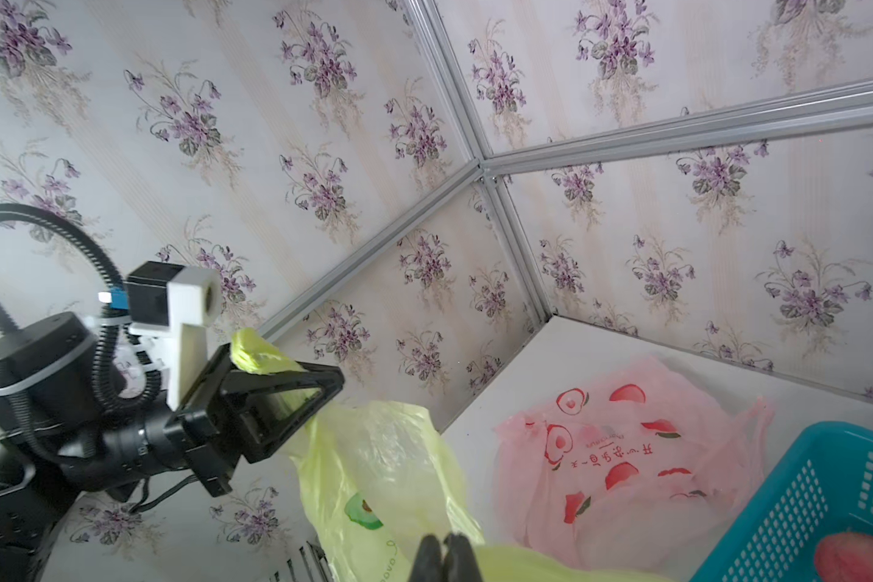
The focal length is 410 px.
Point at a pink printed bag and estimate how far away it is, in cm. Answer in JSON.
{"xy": [627, 465], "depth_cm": 63.5}
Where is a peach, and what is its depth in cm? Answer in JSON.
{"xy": [859, 564], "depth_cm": 39.6}
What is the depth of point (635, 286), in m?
0.787
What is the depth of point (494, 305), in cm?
98.9
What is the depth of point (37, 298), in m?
0.557
